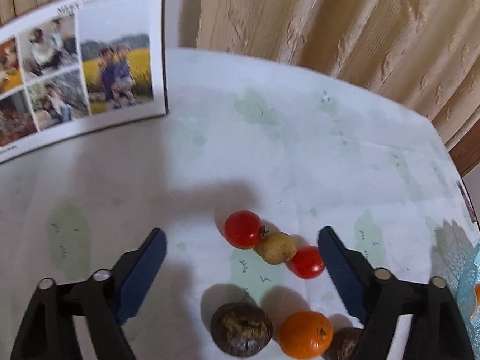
far object the dark wrinkly fruit at (240, 329) vs the bench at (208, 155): the bench
gripper opening for the red tomato: 1.1 in
distance from camera to the small tan fruit at (275, 247): 5.9 in
